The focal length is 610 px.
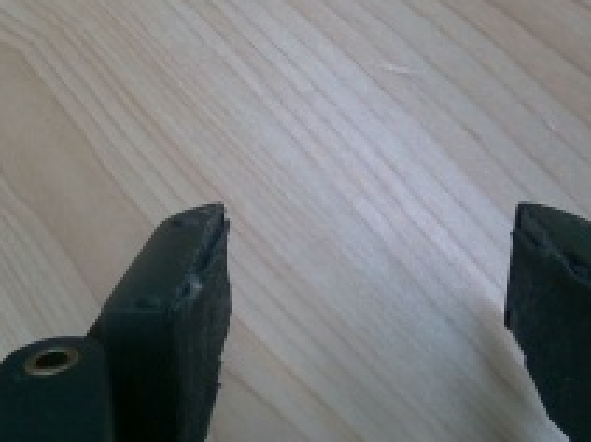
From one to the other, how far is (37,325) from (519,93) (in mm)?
125

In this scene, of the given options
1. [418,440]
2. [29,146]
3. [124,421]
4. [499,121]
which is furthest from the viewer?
[29,146]

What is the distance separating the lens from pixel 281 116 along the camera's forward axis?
15.3 centimetres

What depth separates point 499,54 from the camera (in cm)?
14.9

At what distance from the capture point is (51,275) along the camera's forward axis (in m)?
0.146

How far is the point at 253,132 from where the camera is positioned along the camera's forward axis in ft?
0.499

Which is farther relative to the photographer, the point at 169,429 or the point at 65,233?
the point at 65,233

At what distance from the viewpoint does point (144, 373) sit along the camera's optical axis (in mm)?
70

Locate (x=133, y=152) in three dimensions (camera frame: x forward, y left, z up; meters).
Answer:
(0.156, 0.041, 0.017)

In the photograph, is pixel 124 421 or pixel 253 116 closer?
pixel 124 421

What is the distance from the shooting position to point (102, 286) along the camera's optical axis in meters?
0.143

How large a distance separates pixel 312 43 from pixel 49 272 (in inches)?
3.43

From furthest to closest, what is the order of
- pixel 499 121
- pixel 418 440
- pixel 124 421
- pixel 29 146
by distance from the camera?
pixel 29 146 > pixel 499 121 > pixel 418 440 > pixel 124 421

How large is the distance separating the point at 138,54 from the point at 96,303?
0.230ft

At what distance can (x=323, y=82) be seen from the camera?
0.506ft

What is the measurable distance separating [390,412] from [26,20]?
0.492 ft

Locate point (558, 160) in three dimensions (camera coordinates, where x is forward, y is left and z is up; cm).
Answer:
(13.5, -6.0, 1.4)

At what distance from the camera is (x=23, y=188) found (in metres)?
0.157

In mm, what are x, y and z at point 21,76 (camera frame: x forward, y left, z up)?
(172, 76, 40)

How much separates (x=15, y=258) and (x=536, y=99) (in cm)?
13.1

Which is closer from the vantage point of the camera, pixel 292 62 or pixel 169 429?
pixel 169 429

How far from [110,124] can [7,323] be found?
0.055 meters

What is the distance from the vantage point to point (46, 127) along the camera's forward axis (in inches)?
6.45
